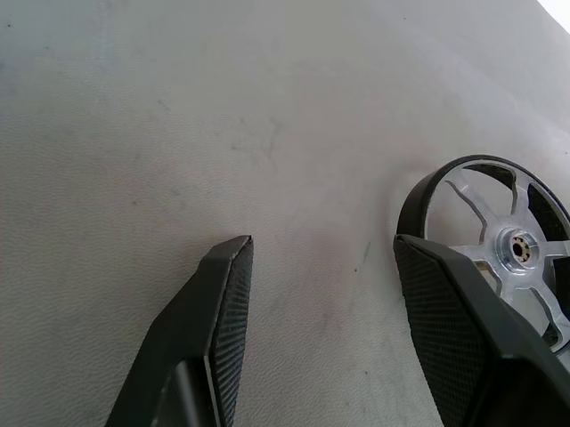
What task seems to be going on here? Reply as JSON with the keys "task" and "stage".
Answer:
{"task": "picking up a spoked wheel-like part", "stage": "gripper open, part not yet grasped"}
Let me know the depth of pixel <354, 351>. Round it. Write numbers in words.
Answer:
Four inches.
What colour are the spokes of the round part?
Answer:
The spokes are silver.
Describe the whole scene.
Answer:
Two black, ridged gripper fingers reach in from the bottom of the view over a pale, lightly marked surface. On the right, partly behind one finger and cut off by the edge of the photo, lies a round part with metal spokes and a dark rim. The rest of the surface is mostly bare.
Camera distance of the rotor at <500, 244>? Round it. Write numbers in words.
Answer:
Five inches.
